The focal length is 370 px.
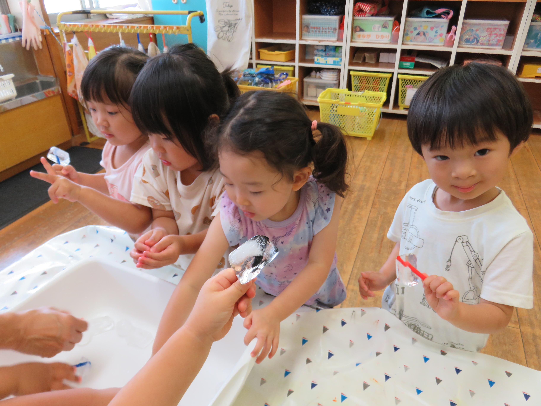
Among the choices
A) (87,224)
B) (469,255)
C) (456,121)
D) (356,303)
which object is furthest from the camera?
(87,224)

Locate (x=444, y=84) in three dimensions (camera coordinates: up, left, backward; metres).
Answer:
(0.19, -0.28, -0.61)

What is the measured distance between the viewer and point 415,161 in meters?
2.48

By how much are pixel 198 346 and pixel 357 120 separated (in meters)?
2.61

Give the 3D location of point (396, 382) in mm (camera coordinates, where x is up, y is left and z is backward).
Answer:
(-282, -198, -588)

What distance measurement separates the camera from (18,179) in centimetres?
236

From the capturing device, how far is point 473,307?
0.60 meters

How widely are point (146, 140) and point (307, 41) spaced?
2476mm

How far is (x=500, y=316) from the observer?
0.61 meters

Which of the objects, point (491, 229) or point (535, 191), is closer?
point (491, 229)

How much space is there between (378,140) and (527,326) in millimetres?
1772

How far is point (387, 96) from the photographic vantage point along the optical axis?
3.34m

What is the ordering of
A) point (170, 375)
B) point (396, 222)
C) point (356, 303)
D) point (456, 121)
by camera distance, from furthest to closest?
point (356, 303) → point (396, 222) → point (456, 121) → point (170, 375)

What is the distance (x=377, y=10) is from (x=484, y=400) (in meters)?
3.10

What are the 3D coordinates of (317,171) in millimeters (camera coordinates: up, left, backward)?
(61, -91, -728)

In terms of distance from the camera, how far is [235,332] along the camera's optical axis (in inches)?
28.5

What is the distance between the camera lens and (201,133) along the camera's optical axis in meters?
0.79

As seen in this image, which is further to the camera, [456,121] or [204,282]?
[204,282]

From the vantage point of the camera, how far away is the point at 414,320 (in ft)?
2.68

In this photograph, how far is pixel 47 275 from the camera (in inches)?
34.6

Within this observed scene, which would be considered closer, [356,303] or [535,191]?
[356,303]

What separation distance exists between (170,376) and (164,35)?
3.48 metres

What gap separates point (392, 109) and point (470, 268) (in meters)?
2.73
